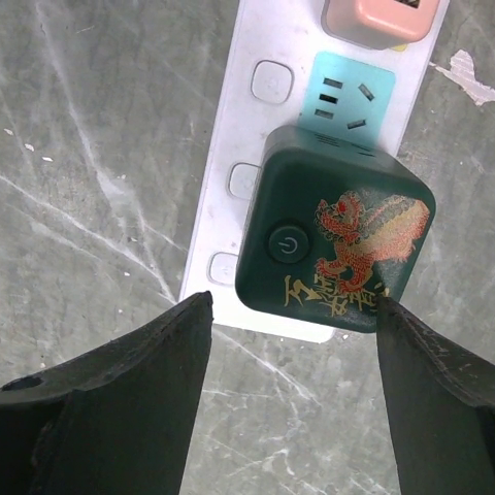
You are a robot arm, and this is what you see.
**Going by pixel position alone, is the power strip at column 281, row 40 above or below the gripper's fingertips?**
above

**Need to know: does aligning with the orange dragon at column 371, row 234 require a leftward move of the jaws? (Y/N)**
N

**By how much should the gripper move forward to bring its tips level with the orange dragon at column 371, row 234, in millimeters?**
13 millimeters

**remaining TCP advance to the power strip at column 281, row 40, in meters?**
0.091 meters

